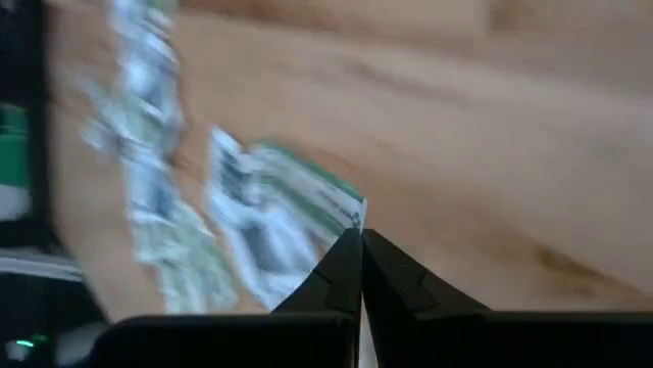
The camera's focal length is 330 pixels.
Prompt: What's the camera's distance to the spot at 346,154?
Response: ~14.1cm.

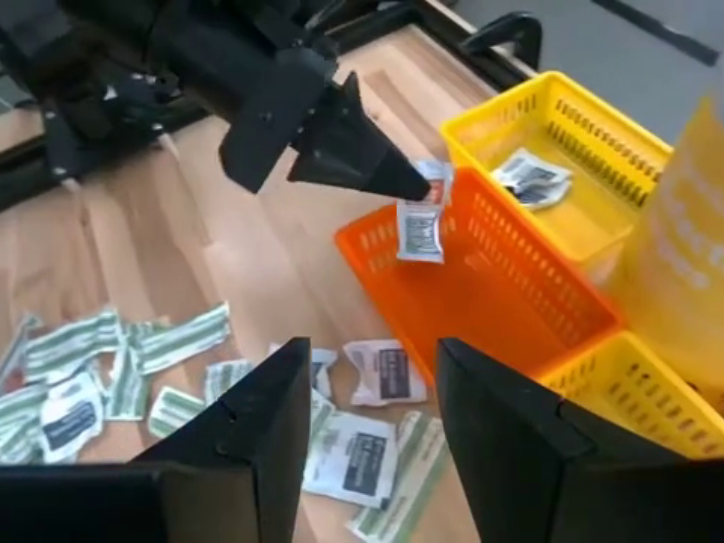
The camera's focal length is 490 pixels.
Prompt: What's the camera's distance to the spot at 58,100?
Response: ~45.2cm.

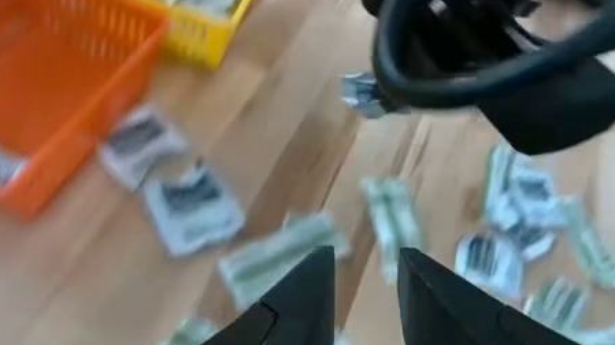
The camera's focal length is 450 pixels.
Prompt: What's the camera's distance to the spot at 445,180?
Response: ~35.7cm.

